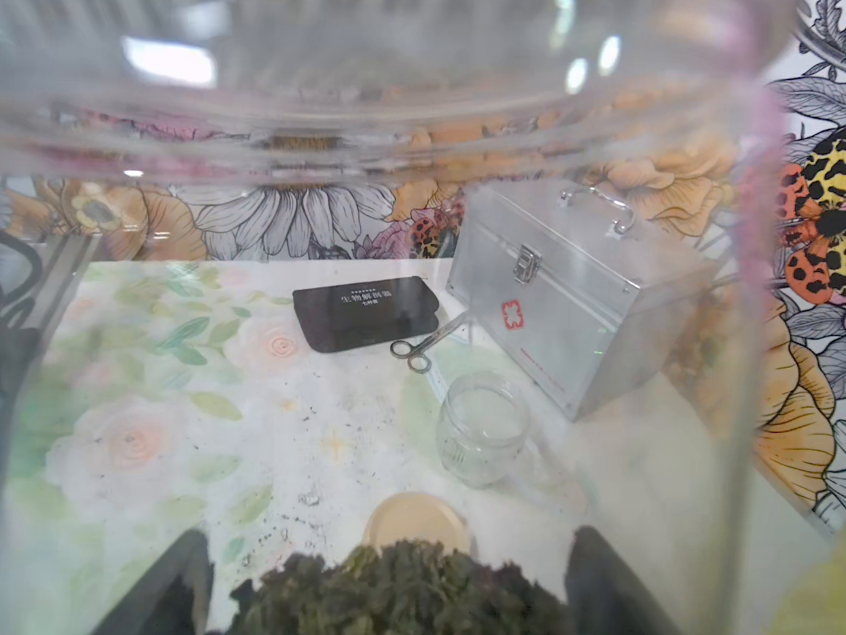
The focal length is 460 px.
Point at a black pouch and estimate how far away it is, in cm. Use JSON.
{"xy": [348, 316], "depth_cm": 55.9}
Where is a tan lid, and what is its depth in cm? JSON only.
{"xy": [402, 508], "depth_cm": 37.9}
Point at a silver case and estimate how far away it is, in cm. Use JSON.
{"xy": [606, 299], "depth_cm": 44.8}
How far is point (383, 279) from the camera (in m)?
0.64
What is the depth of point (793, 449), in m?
0.47
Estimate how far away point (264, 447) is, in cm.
40.3
